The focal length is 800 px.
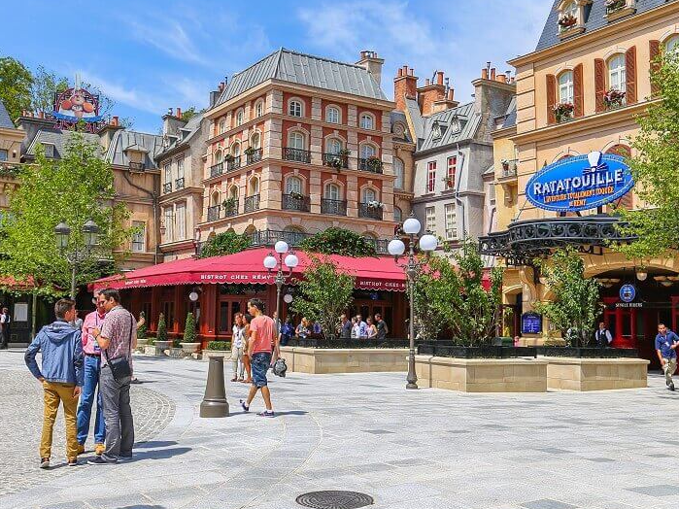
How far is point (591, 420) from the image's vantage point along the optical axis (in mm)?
12452

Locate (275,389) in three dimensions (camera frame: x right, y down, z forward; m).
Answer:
(-1.33, 2.78, 16.55)

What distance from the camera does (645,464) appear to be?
848 cm

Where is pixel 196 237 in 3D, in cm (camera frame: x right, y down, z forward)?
(-769, -92, 4253)

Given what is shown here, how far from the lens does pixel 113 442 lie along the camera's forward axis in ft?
27.3

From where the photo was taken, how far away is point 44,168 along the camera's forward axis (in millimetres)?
35238

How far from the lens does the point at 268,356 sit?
1190 centimetres

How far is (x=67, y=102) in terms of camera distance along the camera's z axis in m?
51.4

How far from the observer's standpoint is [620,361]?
61.0 feet

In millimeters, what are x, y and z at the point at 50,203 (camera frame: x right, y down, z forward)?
(-12575, -2218, 34001)

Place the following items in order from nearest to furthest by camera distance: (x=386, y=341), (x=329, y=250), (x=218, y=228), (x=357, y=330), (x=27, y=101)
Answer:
(x=386, y=341), (x=357, y=330), (x=329, y=250), (x=218, y=228), (x=27, y=101)

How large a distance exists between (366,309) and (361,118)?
38.8 feet

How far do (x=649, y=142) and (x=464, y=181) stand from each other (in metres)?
24.6

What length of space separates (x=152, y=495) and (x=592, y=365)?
1335 centimetres

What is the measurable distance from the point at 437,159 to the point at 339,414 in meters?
32.6

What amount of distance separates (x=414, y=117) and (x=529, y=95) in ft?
61.2

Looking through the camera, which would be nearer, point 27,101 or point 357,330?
point 357,330

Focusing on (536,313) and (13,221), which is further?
(13,221)

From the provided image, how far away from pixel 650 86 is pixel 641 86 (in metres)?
0.42

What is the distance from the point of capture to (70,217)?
3356 cm

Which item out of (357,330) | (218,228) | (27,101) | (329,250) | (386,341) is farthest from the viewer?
(27,101)

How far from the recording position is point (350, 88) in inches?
1612

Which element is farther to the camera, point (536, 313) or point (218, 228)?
point (218, 228)
